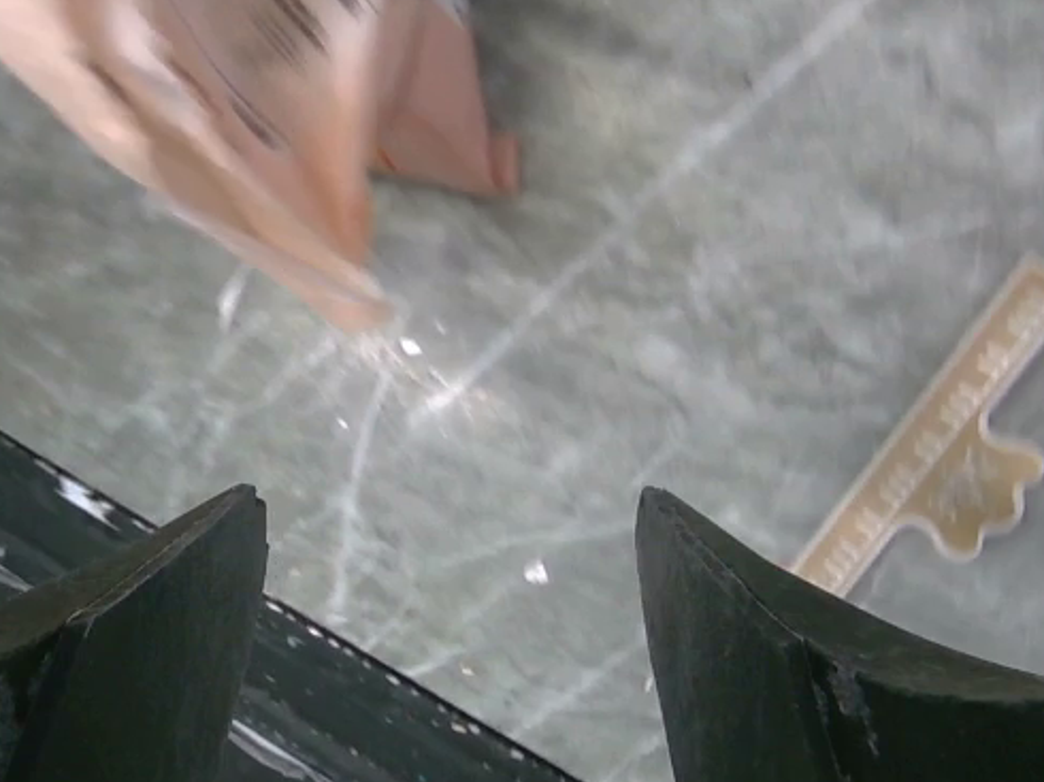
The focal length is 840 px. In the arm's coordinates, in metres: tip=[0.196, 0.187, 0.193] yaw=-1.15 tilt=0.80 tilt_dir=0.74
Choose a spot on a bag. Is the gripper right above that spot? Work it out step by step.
Bag: pixel (239, 43)
Spot straight below the gripper: (618, 390)
Error right in the picture ≈ -0.076 m
Error up in the picture ≈ 0.100 m
Picture right, in the arm's axes = (cos(yaw), sin(yaw)) = (cos(-1.15), sin(-1.15)) = (0.408, -0.913)
Picture up, in the arm's axes = (-sin(yaw), cos(yaw)) = (0.913, 0.408)
Move = error right * picture right + error up * picture up = -0.076 * (0.408, -0.913) + 0.100 * (0.913, 0.408) = (0.060, 0.110) m
Target = tip + move = (0.196, 0.187) + (0.060, 0.110) = (0.256, 0.297) m
Distance to move = sqrt(0.060^2 + 0.110^2) = 0.125 m
Lined up (within 0.02 m)? 0.125 >= 0.02, so no
